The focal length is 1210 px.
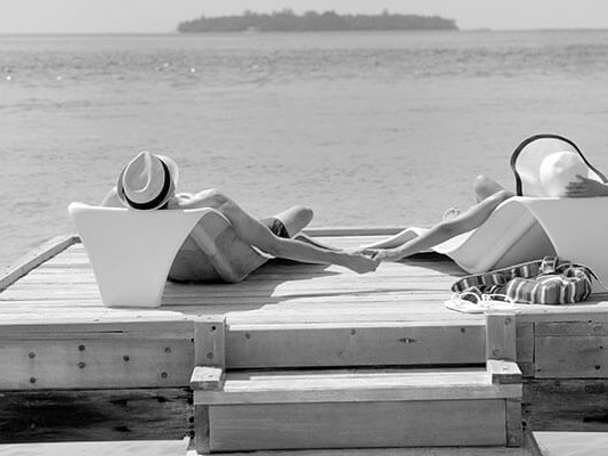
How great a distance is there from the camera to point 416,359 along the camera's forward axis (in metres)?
4.99

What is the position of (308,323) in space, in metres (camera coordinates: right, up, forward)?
(0.02, -0.40, 5.13)

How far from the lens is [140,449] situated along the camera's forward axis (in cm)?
636

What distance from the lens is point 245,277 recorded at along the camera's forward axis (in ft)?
20.5

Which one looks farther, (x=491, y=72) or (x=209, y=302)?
(x=491, y=72)

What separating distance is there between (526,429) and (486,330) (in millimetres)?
458

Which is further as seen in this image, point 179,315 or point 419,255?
point 419,255

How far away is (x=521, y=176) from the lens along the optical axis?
20.0 feet

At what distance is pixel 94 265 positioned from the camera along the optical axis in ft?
18.0

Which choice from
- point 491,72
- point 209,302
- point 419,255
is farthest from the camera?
point 491,72

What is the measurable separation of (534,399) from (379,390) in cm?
78

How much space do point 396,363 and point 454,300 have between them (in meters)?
0.59

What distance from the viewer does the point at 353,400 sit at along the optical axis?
15.3 ft

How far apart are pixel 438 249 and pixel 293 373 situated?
1771 millimetres

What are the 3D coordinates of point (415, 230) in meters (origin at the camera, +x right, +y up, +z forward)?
(0.63, -0.02, 6.85)

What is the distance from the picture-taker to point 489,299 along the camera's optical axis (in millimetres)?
5437

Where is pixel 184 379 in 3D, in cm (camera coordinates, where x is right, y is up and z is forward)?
(-50, -63, 504)

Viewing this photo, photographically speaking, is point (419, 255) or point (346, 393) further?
point (419, 255)

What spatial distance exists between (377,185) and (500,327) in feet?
34.9

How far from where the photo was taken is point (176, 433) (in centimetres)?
513

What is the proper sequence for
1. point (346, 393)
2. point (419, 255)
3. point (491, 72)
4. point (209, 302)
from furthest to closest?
point (491, 72), point (419, 255), point (209, 302), point (346, 393)

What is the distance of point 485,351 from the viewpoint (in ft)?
16.3

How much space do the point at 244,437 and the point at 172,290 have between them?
1.42 metres
